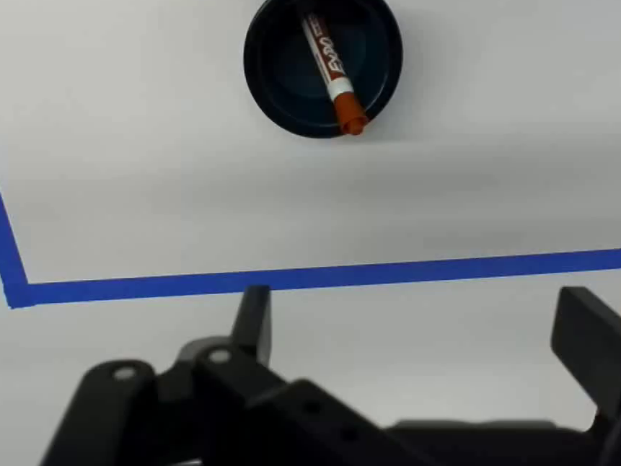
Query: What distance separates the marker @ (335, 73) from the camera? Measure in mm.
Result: 362 millimeters
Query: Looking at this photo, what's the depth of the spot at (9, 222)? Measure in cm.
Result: 47.8 centimeters
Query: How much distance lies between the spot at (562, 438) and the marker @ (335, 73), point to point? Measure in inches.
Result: 12.1 inches
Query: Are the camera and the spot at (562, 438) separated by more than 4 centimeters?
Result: yes
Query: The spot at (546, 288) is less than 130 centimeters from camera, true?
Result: yes
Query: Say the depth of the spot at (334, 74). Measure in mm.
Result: 362 millimeters
